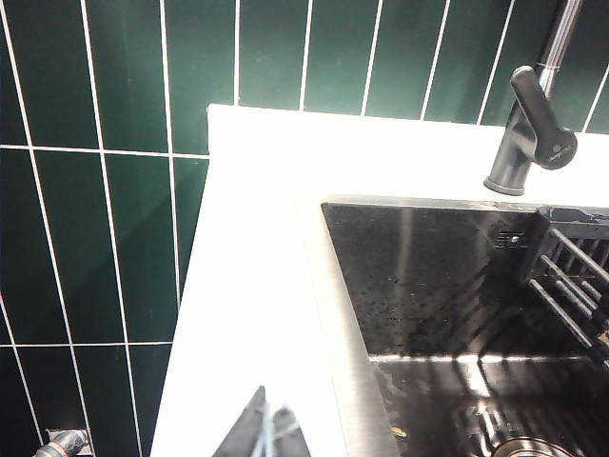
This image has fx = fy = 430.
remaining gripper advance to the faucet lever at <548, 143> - 0.348 metres
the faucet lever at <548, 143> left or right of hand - Right
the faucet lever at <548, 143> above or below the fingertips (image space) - Above
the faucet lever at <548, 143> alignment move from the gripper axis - 0.235 metres right, 0.052 metres down
